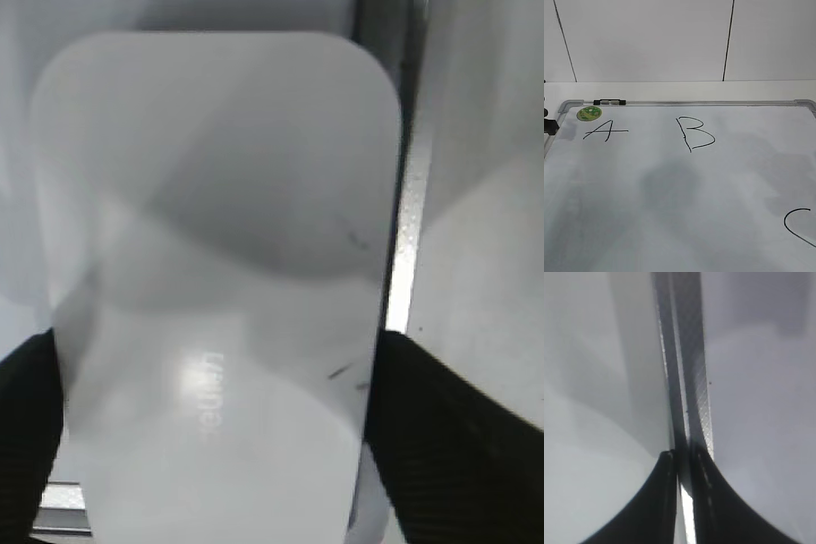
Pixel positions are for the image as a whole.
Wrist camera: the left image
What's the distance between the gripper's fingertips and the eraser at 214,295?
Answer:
Looks like 0.028 meters.
